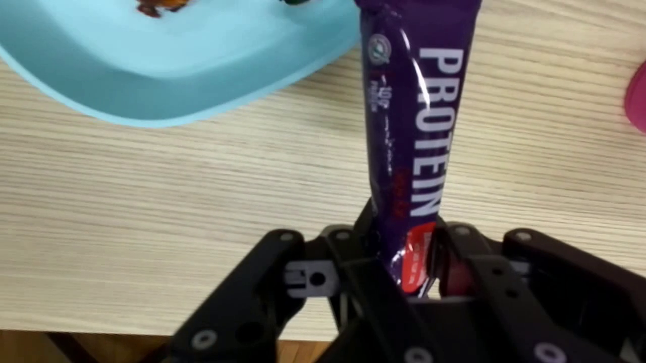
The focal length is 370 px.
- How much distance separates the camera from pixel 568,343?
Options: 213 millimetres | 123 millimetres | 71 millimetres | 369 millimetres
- 71 millimetres
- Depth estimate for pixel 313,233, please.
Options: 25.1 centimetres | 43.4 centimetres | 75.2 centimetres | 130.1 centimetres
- 25.1 centimetres
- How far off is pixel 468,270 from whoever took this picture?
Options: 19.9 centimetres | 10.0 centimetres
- 10.0 centimetres
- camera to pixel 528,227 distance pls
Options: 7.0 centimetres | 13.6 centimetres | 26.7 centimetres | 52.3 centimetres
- 26.7 centimetres
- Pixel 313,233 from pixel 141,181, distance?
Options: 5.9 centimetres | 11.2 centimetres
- 11.2 centimetres
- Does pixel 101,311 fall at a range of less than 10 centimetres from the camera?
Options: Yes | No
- No
